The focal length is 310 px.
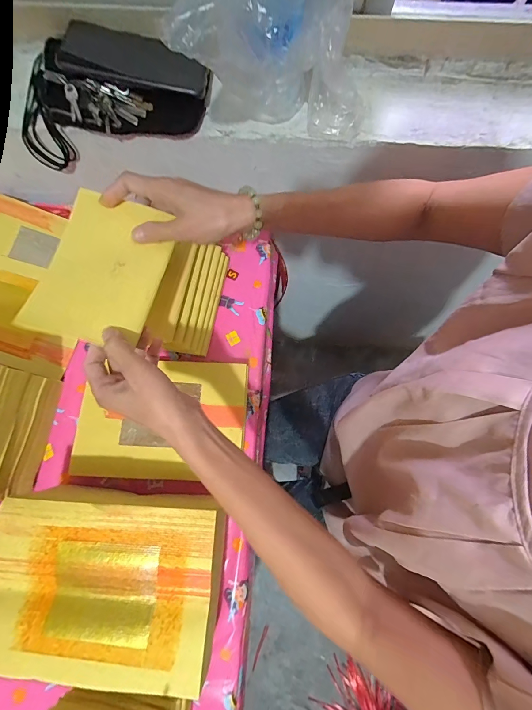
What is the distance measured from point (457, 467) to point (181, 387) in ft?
1.10

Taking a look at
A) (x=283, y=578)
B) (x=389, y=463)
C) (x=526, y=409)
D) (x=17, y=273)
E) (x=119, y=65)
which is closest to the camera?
(x=526, y=409)

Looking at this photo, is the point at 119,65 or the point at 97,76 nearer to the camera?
the point at 97,76

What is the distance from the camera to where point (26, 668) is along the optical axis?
28.9 centimetres

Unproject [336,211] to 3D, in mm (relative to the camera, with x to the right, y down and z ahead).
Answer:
(75, -154, 333)

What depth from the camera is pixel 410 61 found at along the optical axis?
0.39 metres

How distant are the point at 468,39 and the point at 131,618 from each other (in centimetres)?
73.0

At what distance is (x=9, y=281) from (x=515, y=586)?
0.68 metres

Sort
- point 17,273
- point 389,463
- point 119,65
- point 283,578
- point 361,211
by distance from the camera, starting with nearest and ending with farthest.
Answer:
point 283,578
point 389,463
point 361,211
point 119,65
point 17,273

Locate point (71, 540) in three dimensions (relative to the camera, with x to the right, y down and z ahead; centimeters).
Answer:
(-20.0, 19.0, 31.7)

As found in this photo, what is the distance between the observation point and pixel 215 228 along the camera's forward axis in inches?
12.11

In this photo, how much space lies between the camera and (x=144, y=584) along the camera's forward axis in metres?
0.31

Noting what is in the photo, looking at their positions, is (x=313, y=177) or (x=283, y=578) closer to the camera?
(x=283, y=578)

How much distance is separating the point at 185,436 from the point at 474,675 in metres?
0.24

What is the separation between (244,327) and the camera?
480mm

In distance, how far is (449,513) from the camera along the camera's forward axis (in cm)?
20.4

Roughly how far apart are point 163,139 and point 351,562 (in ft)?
1.77

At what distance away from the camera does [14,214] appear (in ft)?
1.67

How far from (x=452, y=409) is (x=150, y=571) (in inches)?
12.72

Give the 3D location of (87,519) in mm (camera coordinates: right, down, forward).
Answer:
(-186, 171, 321)

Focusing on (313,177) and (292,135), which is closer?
(292,135)

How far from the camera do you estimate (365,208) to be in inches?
13.22

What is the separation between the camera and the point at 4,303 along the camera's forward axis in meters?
0.49
